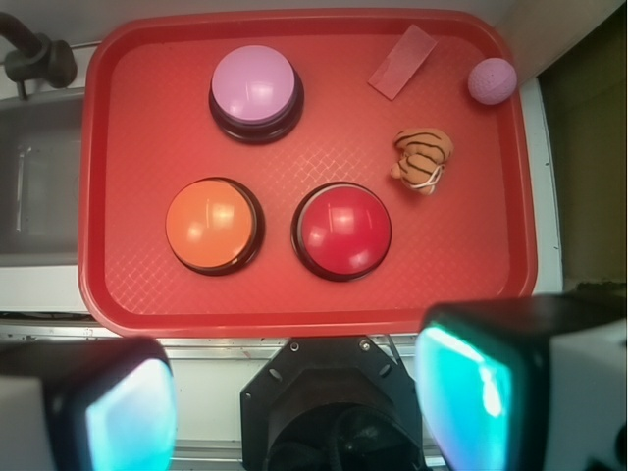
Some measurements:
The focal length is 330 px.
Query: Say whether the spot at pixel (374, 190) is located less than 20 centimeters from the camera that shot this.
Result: no
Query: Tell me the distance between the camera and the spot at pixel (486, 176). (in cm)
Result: About 30.0 centimeters.
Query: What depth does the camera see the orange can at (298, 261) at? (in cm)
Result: I can't spot any orange can.
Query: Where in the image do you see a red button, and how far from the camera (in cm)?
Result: (342, 231), 26.3 centimeters
